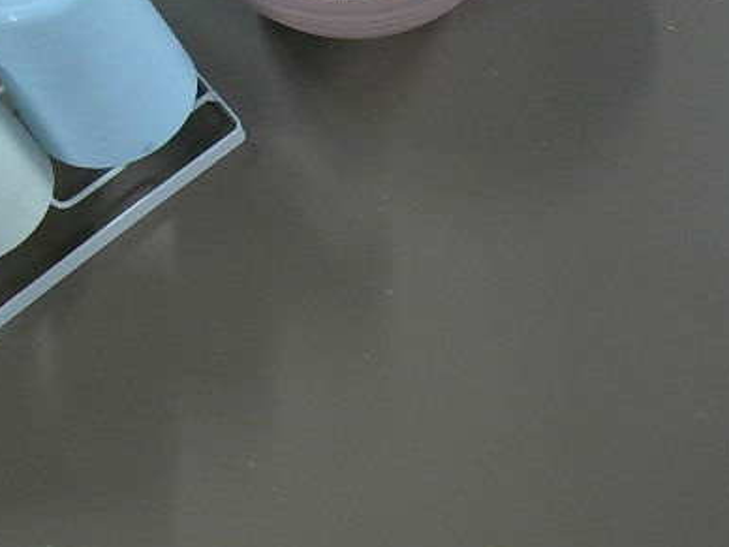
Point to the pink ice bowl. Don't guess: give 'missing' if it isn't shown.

(344, 14)

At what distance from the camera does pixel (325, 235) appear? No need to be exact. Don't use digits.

forty-seven centimetres

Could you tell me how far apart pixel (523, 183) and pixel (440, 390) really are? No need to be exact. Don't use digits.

twelve centimetres

